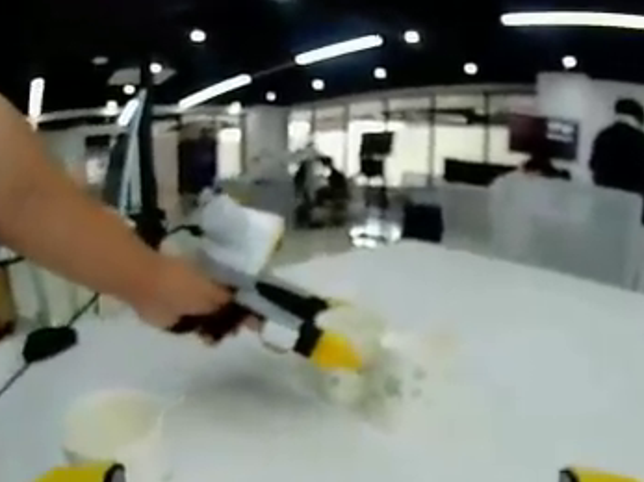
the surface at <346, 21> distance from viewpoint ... 3977mm
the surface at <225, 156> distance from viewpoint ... 5979mm
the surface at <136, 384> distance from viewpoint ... 407mm
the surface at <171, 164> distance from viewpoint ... 5815mm
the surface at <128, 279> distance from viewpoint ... 322mm
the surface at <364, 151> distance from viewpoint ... 4911mm
